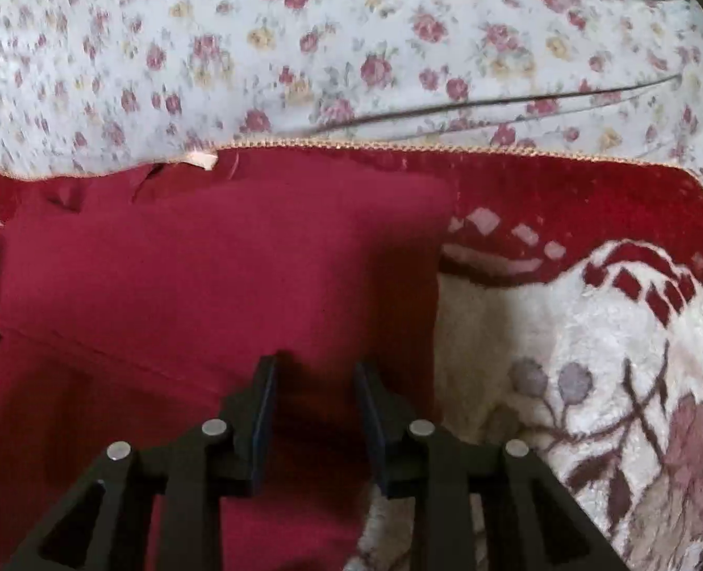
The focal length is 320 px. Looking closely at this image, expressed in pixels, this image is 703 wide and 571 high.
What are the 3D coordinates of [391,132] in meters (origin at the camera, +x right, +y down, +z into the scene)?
(0.037, -0.128, 0.246)

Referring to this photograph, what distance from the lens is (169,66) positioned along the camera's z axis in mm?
219

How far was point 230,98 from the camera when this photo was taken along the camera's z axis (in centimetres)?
23.8

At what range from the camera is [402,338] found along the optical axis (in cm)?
13.8

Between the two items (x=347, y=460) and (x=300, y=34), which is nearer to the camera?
(x=347, y=460)

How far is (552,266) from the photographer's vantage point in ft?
0.61

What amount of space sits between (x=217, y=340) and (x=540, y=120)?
0.29 meters

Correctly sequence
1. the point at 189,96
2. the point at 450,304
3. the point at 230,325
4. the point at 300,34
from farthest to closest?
the point at 189,96 → the point at 300,34 → the point at 450,304 → the point at 230,325

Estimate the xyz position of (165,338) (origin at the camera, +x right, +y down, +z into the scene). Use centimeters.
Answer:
(-8.7, 2.6, 13.1)

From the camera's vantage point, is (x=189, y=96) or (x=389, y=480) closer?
(x=389, y=480)

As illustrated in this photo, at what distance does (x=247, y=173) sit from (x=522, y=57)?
0.26 meters

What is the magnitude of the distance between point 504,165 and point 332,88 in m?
0.15

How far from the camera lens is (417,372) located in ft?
0.45

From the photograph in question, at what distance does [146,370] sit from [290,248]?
0.301 ft

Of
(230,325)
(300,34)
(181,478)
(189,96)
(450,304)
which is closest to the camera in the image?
(181,478)

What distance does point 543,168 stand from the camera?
0.728 feet

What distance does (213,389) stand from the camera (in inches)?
4.97

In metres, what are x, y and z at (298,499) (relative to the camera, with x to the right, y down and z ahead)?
(-0.019, 0.088, 0.108)

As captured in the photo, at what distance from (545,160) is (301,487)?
28.9cm

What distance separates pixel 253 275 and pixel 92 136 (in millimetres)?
349

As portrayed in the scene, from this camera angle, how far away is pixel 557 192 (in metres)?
0.21

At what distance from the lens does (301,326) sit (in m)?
0.13

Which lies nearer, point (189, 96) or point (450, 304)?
point (450, 304)
